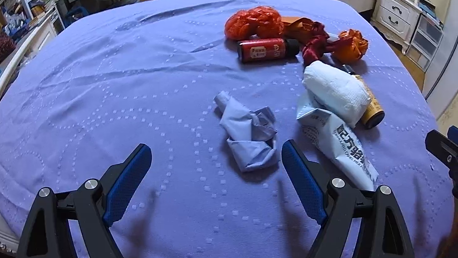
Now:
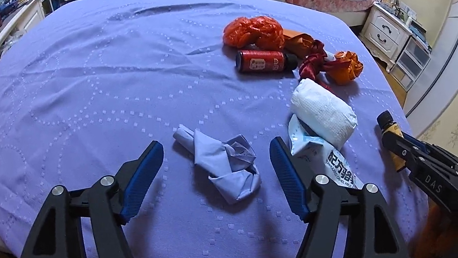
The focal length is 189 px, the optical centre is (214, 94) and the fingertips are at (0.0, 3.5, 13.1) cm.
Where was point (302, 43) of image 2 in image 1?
[303, 27]
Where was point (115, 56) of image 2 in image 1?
[123, 61]
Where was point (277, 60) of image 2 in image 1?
[277, 46]
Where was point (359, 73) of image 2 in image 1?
[365, 50]
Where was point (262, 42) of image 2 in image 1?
[262, 31]
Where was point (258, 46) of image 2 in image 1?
[258, 36]
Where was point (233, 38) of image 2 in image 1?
[233, 31]
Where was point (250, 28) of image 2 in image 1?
[248, 19]
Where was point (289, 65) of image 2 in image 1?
[291, 50]
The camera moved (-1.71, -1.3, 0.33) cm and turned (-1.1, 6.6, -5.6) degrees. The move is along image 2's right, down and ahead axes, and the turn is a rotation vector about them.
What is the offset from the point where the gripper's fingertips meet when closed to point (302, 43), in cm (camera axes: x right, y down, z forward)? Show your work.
In image 1: (303, 27)
Lens distortion: too large to triangulate
Depth by eye ≈ 20.9 cm
Right of the camera ≈ 10.9 cm
Down from the camera ≈ -6.3 cm
From the fingertips = (right, down, depth) - fingertips = (10.9, -6.3, 20.9) - (0.0, 3.5, 13.1) = (10.9, -9.8, 7.8) cm
Would the fingertips close on that exact spot? no
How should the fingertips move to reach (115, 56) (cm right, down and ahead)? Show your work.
In image 1: (123, 61)
Lens distortion: too large to triangulate
Depth by eye ≈ 20.8 cm
Right of the camera ≈ -12.3 cm
Down from the camera ≈ -4.8 cm
From the fingertips = (right, down, depth) - fingertips = (-12.3, -4.8, 20.8) - (0.0, 3.5, 13.1) = (-12.3, -8.3, 7.7) cm
Would the fingertips close on that exact spot? no
